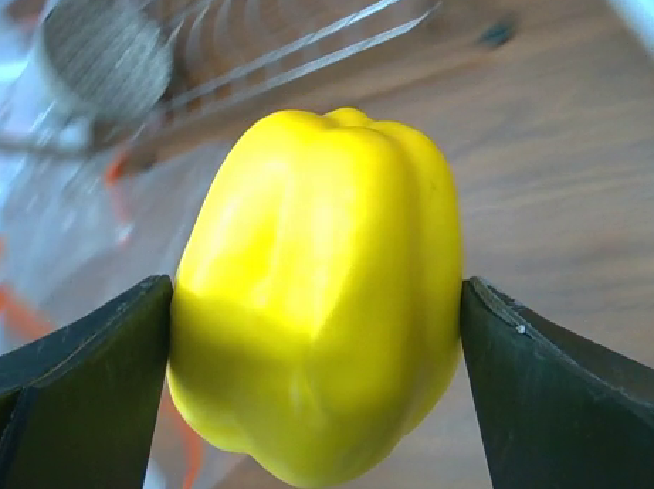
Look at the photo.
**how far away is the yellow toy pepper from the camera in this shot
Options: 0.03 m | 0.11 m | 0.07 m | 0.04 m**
0.11 m

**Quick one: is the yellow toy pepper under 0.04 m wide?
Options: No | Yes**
No

